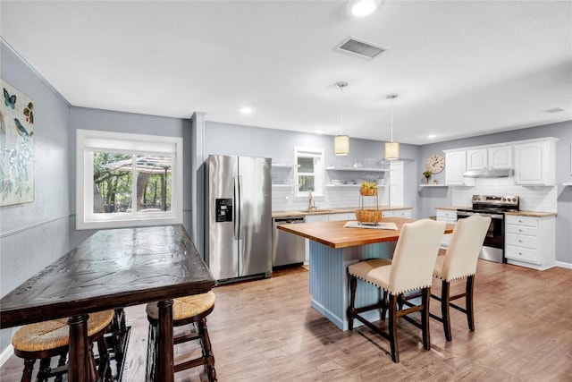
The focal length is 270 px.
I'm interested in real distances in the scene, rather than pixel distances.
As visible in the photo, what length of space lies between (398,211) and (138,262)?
209 inches

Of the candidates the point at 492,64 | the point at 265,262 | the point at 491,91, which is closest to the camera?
the point at 492,64

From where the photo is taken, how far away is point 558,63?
2412mm

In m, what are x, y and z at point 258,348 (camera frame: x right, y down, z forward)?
(-0.23, 1.33, 2.31)

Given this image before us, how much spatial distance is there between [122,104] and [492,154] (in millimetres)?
6359

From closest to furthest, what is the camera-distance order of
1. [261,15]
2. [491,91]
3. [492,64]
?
[261,15] → [492,64] → [491,91]

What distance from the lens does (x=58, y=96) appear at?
10.6 feet

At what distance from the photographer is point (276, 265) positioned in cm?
446

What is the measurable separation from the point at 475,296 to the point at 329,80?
314 centimetres

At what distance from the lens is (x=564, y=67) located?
2.50 meters

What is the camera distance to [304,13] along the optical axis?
174cm

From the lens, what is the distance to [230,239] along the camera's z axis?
395 cm

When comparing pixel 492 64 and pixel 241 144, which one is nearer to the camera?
pixel 492 64

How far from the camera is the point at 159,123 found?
419cm

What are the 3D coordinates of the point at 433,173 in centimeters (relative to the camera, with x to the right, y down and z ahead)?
(359, -44, 664)

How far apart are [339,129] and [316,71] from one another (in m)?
2.62

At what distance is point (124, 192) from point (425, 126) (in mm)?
5162

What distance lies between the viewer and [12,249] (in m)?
2.21

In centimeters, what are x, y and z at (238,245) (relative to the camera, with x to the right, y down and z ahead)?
(-70, 80, 400)

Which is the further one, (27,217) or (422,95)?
(422,95)

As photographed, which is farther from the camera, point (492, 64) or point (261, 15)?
point (492, 64)

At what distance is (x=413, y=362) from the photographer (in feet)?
6.91

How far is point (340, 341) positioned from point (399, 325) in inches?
27.6
